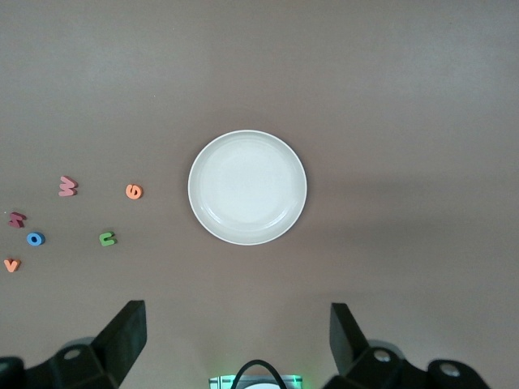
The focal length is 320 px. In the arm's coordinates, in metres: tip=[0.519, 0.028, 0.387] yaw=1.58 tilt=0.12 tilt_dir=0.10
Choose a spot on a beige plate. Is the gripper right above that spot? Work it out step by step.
Beige plate: at (247, 186)
Going straight down, the gripper lands at: (250, 177)
Offset right in the picture ≈ -0.004 m
Offset up in the picture ≈ -0.017 m
Picture right, in the arm's axes = (cos(yaw), sin(yaw)) = (cos(1.58), sin(1.58)) = (-0.009, 1.000)
Picture up, in the arm's axes = (-sin(yaw), cos(yaw)) = (-1.000, -0.009)
Move = offset right × picture right + offset up × picture up = -0.004 × (-0.009, 1.000) + (-0.017) × (-1.000, -0.009) = (0.017, -0.004) m
Goal = tip + move = (0.519, 0.028) + (0.017, -0.004) = (0.536, 0.024) m
Length of the move = √(0.017² + (-0.004)²) = 0.017 m
Lined up (within 0.02 m)? 0.017 < 0.02, so yes
